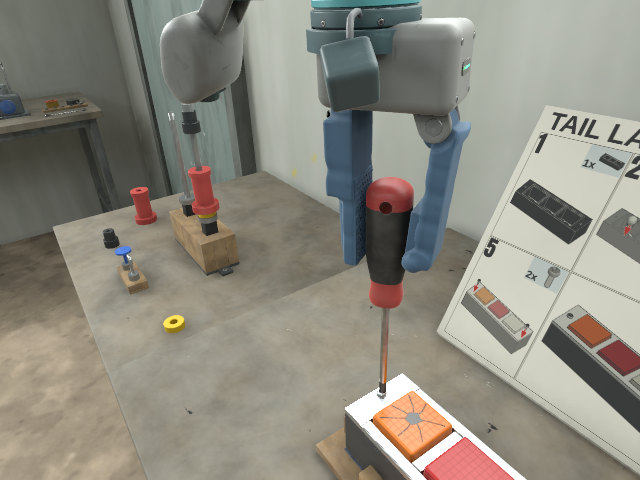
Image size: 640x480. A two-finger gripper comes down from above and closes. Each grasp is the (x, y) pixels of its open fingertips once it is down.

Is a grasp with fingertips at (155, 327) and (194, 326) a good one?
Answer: Yes

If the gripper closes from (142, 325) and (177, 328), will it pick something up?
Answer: No

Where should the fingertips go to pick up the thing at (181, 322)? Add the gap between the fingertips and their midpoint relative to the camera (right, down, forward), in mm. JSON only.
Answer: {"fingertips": [[157, 331], [191, 321]], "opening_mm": 55, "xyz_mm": [-246, 146, 772]}

